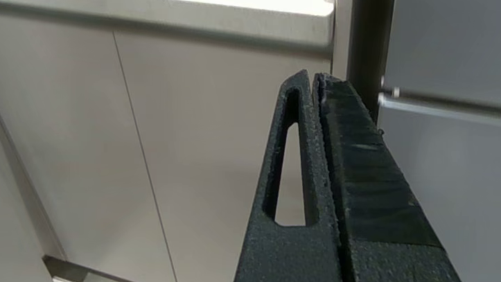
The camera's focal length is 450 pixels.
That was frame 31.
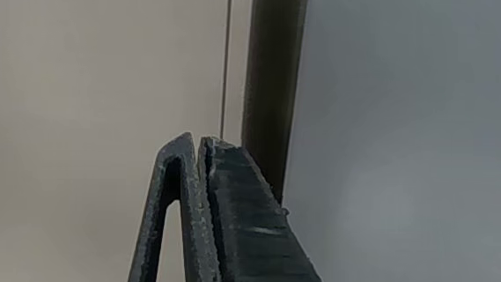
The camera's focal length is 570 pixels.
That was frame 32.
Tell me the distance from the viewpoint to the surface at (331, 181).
Around 471 mm
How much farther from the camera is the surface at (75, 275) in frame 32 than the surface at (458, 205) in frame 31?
203 mm
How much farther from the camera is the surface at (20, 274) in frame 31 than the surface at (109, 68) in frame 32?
436 mm
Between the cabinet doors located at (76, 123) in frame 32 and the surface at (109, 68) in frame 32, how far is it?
Around 80 mm
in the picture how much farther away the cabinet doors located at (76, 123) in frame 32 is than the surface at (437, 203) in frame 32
Around 120 mm
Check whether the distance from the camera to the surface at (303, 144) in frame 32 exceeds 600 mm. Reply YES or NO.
NO
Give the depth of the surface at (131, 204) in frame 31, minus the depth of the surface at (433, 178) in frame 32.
434 mm
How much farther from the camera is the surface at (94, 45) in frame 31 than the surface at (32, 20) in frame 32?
128 mm
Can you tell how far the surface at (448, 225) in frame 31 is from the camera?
Around 524 mm
